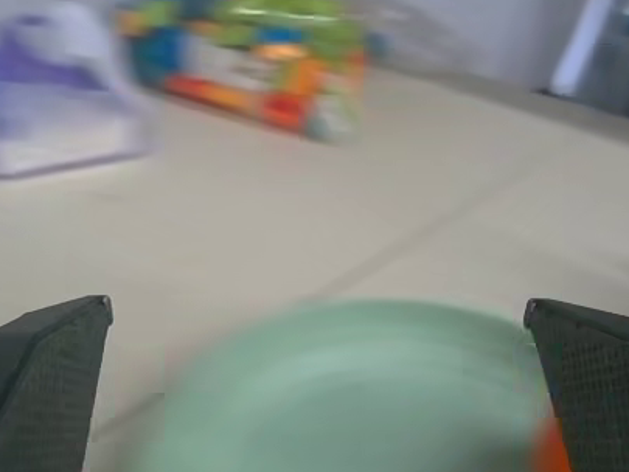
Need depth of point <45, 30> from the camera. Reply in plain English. 0.420 m or so.
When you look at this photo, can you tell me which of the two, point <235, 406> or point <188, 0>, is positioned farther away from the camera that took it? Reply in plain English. Point <188, 0>.
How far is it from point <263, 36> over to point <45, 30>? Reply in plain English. I get 0.177 m.
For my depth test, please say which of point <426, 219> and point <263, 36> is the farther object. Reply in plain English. I think point <263, 36>.
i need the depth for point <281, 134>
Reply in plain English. Looks like 0.494 m.
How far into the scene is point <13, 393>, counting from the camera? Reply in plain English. Approximately 0.064 m.
